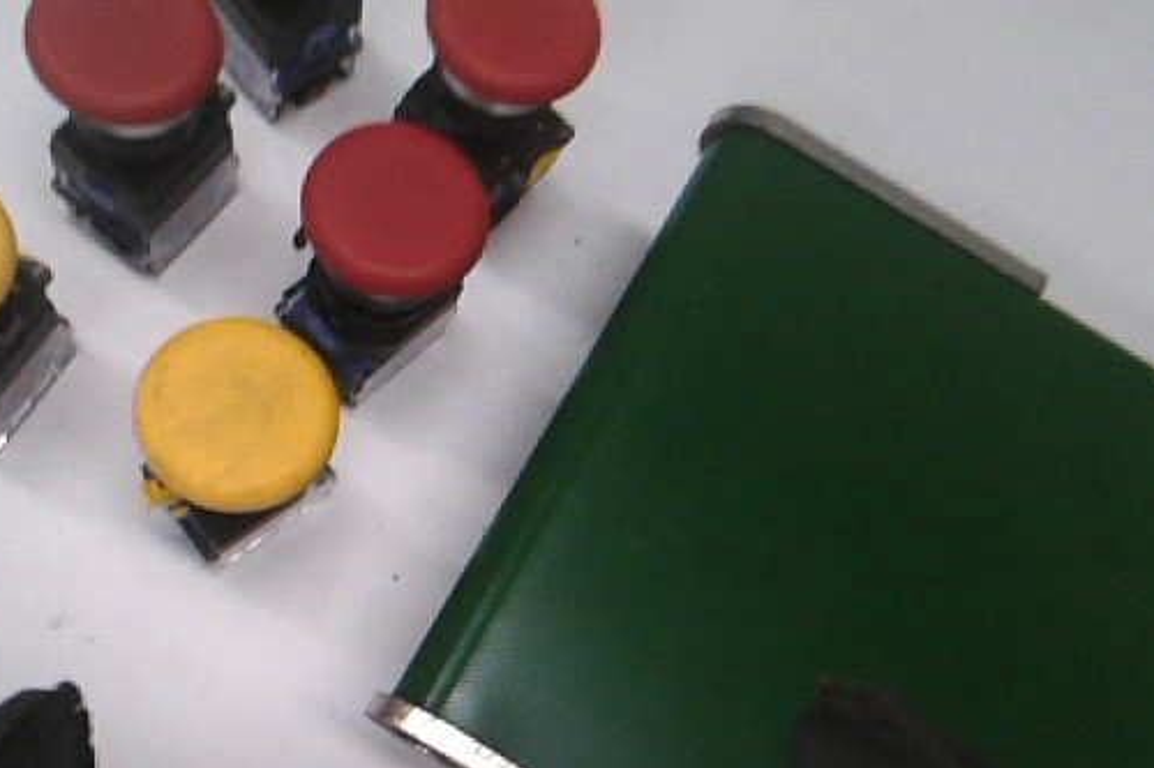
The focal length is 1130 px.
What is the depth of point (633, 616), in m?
0.221
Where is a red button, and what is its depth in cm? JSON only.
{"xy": [395, 213], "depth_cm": 22.6}
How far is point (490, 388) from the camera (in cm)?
30.0
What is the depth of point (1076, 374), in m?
0.251
